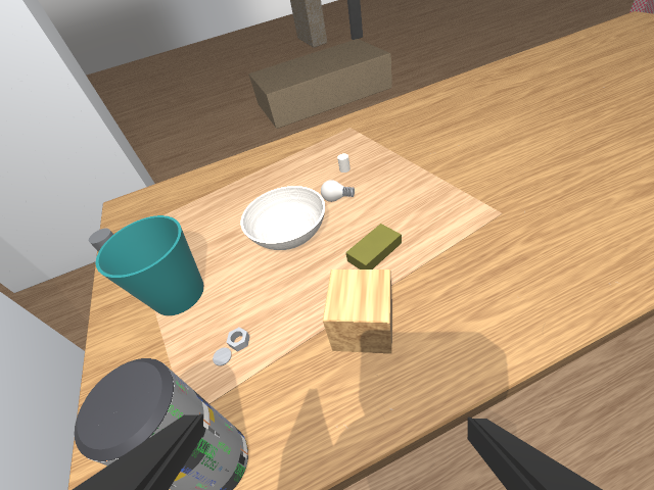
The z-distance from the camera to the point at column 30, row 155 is 116.9 cm.
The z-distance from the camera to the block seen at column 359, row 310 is 28.8 cm.
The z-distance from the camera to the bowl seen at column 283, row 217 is 46.9 cm.
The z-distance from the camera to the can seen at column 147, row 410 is 17.7 cm.
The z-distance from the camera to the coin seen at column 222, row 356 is 34.0 cm.
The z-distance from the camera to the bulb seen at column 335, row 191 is 46.4 cm.
